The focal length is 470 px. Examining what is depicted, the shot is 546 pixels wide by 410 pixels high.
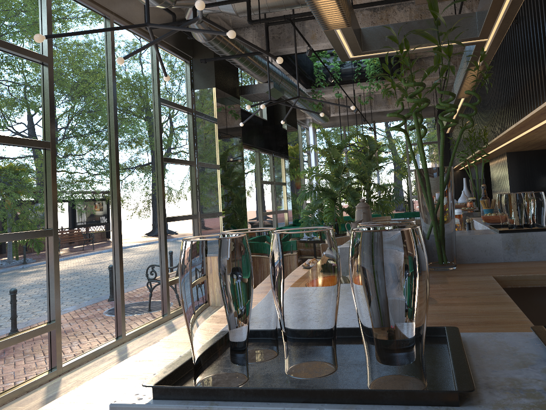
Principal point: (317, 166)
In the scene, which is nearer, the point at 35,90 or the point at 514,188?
the point at 35,90

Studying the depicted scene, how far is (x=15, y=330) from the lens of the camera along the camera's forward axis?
157 inches

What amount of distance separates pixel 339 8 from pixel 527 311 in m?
1.81

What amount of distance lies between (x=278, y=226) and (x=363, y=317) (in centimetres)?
1067

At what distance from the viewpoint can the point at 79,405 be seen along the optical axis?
1005mm

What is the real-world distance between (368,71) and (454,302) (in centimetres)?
896

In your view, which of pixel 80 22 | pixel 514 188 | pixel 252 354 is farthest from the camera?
pixel 514 188

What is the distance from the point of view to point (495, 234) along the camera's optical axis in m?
2.53

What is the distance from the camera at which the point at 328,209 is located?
34.6 feet

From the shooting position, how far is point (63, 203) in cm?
462

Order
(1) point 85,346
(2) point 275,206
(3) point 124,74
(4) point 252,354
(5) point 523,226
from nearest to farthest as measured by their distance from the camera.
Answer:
(4) point 252,354, (5) point 523,226, (1) point 85,346, (3) point 124,74, (2) point 275,206

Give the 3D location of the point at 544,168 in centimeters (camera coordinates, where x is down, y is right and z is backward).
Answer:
(3, 384, -804)

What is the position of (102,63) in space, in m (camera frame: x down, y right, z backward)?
(-1.18, -2.46, -5.38)

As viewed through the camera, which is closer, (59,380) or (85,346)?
(59,380)

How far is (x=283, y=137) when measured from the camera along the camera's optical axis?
11238 mm

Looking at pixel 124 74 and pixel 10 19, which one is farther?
pixel 124 74

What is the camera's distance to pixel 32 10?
4.43 metres

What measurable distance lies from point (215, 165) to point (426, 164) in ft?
17.5

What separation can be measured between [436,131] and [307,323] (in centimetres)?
1446

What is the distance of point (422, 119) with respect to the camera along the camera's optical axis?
2.60 m

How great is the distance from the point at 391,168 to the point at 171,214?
936 centimetres

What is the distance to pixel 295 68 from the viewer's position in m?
9.33

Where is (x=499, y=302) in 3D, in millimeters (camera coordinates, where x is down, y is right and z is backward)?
(471, 632, -1649)
